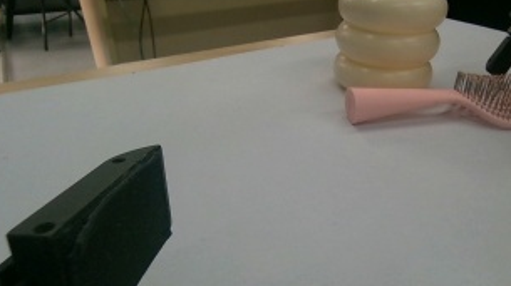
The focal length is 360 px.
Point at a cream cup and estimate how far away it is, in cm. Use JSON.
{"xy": [391, 7], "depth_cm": 31.3}
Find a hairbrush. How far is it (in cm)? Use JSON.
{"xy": [510, 99], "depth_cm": 33.7}
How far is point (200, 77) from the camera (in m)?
0.399
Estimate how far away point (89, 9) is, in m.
1.493
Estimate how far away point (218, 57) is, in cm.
46.2
